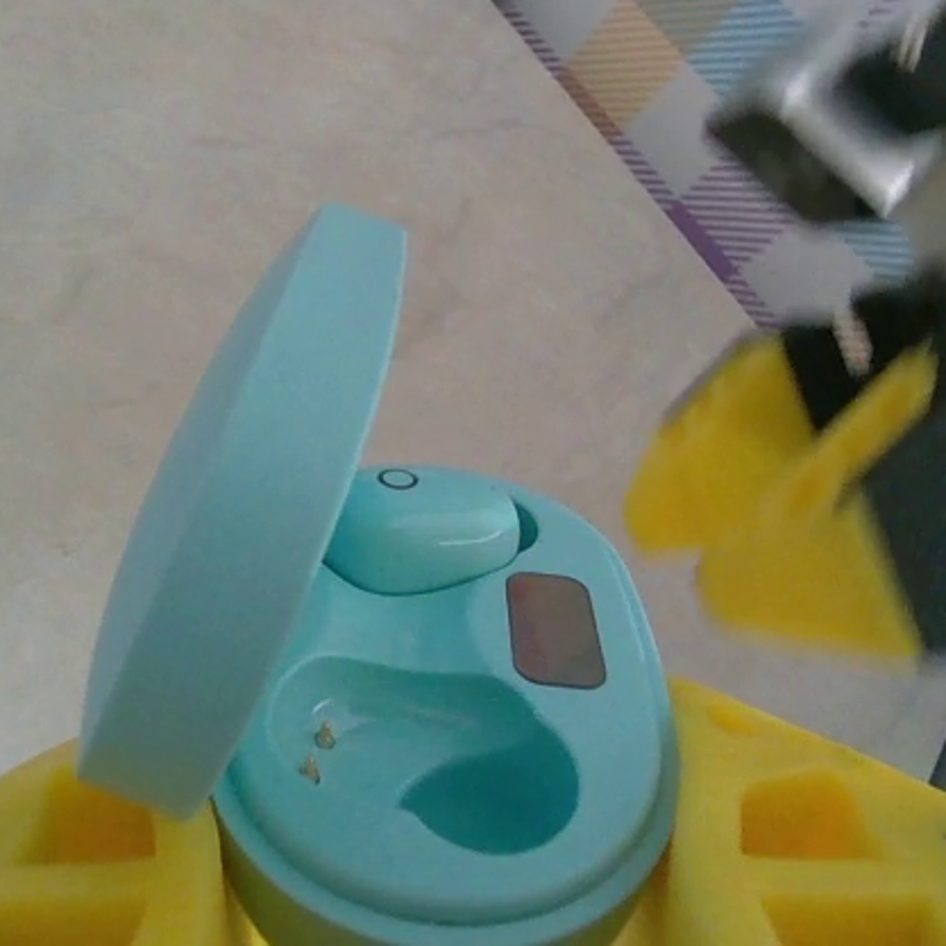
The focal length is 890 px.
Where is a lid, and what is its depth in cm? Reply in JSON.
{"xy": [248, 493], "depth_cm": 5.5}
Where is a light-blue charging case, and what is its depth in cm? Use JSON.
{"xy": [438, 765], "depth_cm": 7.2}
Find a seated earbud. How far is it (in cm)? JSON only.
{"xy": [418, 531], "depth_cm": 8.6}
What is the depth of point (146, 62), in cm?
49.5
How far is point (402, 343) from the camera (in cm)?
48.0
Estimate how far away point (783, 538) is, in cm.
16.7
